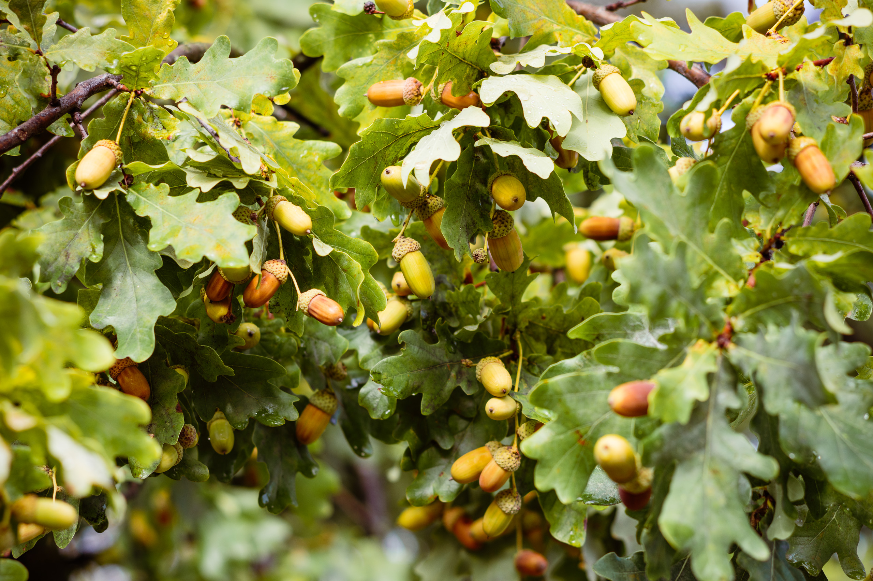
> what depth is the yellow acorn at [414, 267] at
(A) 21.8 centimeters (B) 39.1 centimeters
B
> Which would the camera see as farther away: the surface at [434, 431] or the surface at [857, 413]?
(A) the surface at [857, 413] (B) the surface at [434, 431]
B
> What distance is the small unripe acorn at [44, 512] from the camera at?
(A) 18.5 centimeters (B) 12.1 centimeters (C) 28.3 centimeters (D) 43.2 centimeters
C
